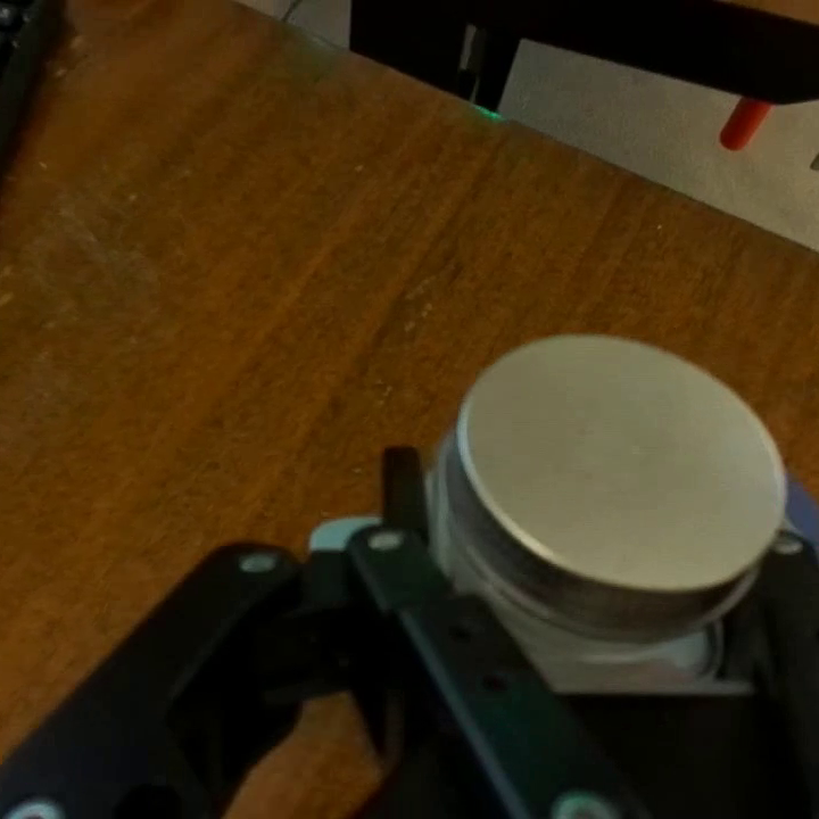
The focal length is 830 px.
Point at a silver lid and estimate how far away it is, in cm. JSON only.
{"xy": [617, 451], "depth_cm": 11.4}
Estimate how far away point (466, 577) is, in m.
0.115
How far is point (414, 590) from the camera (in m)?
0.109
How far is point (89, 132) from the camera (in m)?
0.388
